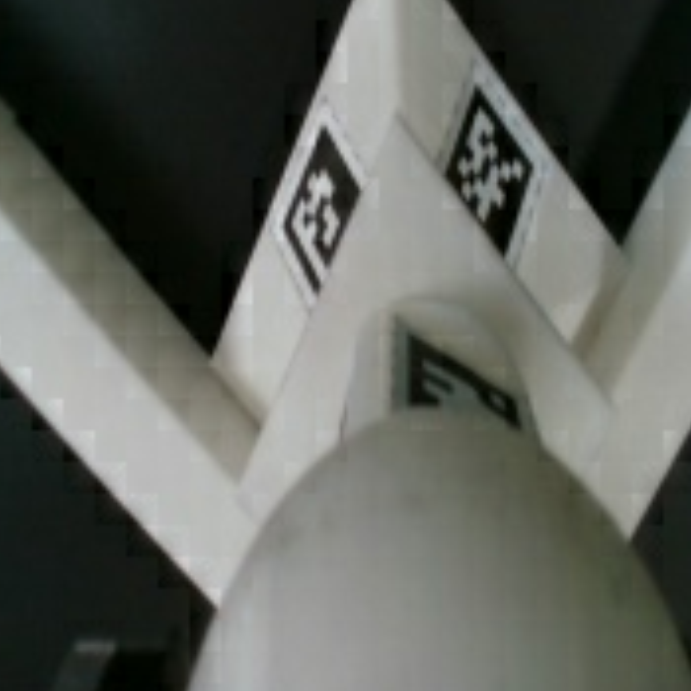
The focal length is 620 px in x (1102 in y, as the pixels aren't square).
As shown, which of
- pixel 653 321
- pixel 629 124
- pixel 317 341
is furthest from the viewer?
pixel 629 124

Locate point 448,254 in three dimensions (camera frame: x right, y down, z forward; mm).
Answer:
(20, -10, 123)

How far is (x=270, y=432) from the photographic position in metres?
0.131

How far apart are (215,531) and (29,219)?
0.215 ft

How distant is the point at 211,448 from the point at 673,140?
14.2 cm

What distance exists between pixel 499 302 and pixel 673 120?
0.295 feet

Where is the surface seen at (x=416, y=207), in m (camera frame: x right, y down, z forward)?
(0.014, -0.015, 0.122)

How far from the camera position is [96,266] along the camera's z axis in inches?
6.98

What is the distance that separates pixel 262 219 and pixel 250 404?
31 millimetres

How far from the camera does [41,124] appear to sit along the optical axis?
18.7 cm

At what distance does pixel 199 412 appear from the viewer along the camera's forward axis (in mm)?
177

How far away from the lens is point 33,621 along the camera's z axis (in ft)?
0.712

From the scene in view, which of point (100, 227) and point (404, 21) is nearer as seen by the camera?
point (404, 21)

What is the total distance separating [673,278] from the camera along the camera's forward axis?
15.5cm

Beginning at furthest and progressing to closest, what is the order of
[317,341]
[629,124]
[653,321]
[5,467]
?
1. [5,467]
2. [629,124]
3. [653,321]
4. [317,341]

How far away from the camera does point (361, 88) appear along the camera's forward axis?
0.167m

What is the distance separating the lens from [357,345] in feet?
0.402

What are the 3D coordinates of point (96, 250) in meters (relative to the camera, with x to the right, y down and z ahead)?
(-0.070, -0.015, 0.181)

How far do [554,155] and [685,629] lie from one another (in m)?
0.104

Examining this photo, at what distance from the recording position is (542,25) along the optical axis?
17.5cm

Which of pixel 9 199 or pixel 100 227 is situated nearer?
pixel 9 199
